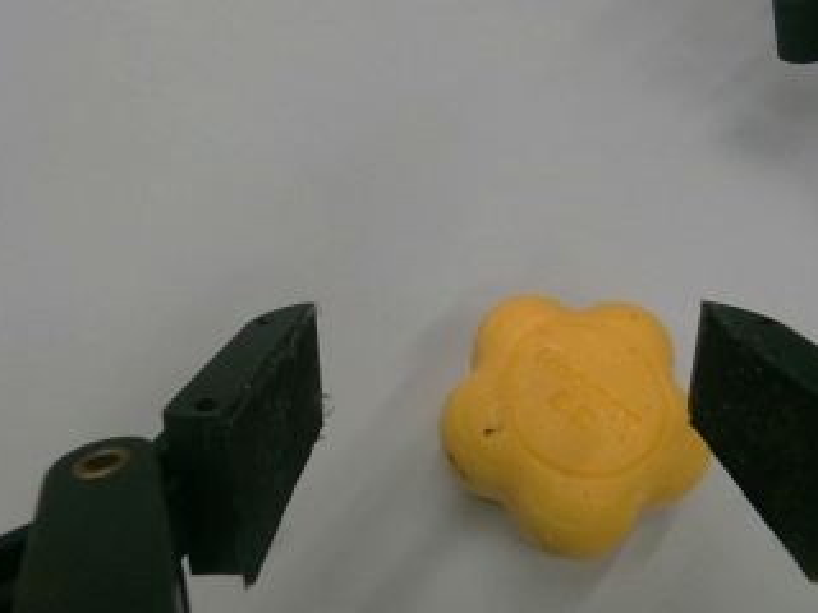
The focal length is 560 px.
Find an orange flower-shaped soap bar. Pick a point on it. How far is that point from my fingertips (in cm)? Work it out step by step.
Where the fingertips would meet: at (494, 343), depth ≈ 11.4 cm
Orange flower-shaped soap bar: at (573, 443), depth ≈ 12.5 cm
Ahead = object depth - fingertip depth = 12.5 - 11.4 = 1.1 cm
Right of the fingertips ≈ 1.9 cm
Down from the fingertips ≈ 2.3 cm
Total distance = √(ahead² + right² + down²) = √(1.1² + 1.9² + 2.3²) = 3.2 cm
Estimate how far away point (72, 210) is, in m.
0.193
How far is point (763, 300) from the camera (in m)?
0.181
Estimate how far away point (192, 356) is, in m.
0.168
